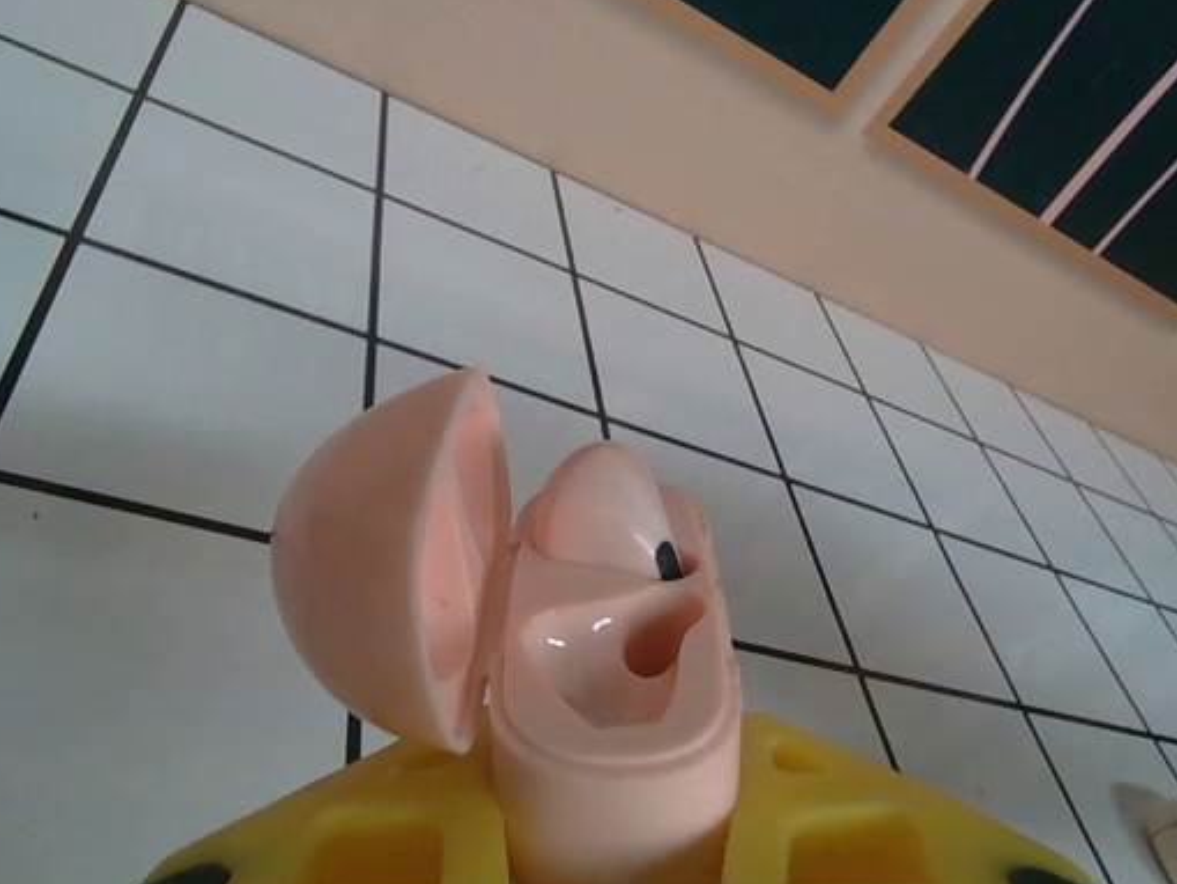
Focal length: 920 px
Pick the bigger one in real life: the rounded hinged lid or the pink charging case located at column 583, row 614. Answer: pink charging case
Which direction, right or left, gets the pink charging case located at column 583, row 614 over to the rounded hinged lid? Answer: left
